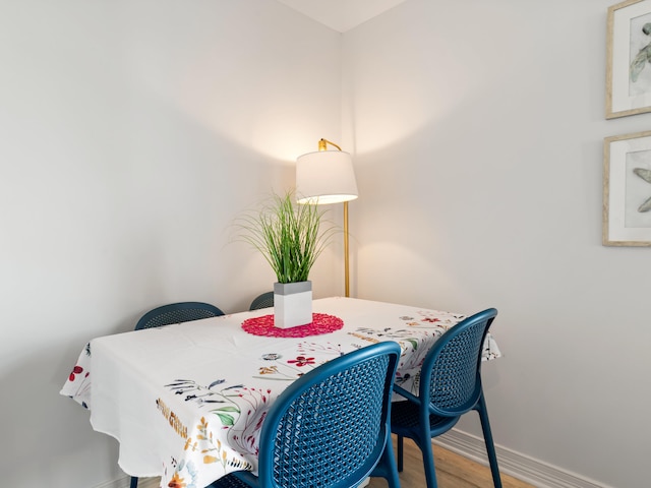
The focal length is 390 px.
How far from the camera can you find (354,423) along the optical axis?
1.00m

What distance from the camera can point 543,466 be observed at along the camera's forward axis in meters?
1.78

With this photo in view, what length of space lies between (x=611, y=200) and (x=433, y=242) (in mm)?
841

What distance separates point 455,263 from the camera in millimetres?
2090

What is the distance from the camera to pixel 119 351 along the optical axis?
4.05ft

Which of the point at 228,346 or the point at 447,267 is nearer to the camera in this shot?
the point at 228,346

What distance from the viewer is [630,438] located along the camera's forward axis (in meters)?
1.56

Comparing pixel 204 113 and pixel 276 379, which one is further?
pixel 204 113

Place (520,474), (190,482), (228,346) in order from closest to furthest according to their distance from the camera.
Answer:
1. (190,482)
2. (228,346)
3. (520,474)

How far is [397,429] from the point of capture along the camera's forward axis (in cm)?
136

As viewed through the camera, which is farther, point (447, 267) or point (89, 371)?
point (447, 267)

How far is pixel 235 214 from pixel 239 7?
1.12m

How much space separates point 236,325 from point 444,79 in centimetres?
167

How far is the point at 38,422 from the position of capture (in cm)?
153

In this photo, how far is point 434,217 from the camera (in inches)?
85.7

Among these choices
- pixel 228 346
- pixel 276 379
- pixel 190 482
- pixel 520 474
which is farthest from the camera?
pixel 520 474

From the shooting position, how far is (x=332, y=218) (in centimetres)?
266

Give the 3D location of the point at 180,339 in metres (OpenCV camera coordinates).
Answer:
(-0.51, 0.34, 1.38)

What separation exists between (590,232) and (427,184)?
2.72 ft

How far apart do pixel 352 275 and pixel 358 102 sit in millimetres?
1155

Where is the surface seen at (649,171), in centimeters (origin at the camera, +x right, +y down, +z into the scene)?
(123, -28, 148)

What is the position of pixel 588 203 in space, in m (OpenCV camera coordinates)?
(1.10, -0.17, 1.63)

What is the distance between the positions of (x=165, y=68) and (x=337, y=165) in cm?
94
